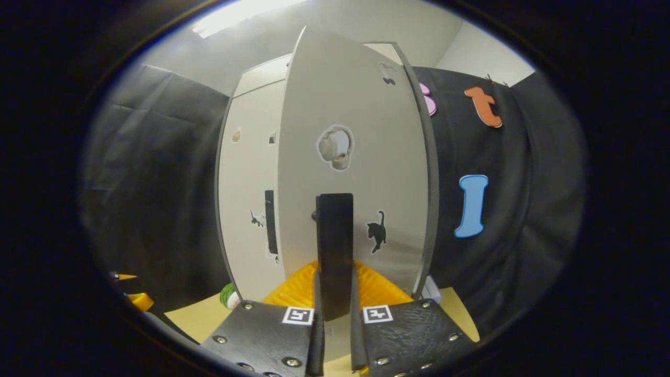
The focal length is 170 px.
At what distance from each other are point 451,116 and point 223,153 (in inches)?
34.60

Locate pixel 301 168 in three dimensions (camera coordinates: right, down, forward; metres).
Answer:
(-0.031, -0.024, 0.148)

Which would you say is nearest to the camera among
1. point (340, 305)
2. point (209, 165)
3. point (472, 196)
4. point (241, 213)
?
point (340, 305)

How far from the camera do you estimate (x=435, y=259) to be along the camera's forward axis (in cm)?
62.4

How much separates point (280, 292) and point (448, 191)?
0.71m

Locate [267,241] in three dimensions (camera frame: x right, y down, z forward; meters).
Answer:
(-0.152, 0.121, 0.334)

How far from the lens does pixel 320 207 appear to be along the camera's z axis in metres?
0.11

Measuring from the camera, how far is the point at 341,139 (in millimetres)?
161

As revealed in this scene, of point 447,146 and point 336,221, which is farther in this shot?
point 447,146

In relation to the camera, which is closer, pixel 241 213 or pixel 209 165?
pixel 241 213

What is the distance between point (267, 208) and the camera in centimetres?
29.6

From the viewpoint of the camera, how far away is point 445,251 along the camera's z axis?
60.6 centimetres

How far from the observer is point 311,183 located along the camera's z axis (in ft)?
0.49

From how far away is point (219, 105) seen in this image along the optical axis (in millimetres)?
694

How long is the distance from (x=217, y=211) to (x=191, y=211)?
0.46 m

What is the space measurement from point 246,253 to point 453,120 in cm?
93.8

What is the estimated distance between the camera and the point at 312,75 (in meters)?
0.15

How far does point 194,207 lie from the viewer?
24.56 inches

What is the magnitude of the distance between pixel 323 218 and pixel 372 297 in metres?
0.07

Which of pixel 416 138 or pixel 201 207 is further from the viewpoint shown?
pixel 201 207

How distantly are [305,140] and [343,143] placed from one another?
0.04 meters

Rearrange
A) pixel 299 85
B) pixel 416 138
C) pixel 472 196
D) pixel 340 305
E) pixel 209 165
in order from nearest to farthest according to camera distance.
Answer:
pixel 340 305
pixel 299 85
pixel 416 138
pixel 472 196
pixel 209 165

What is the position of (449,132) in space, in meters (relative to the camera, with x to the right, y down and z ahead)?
(0.488, -0.294, 0.560)
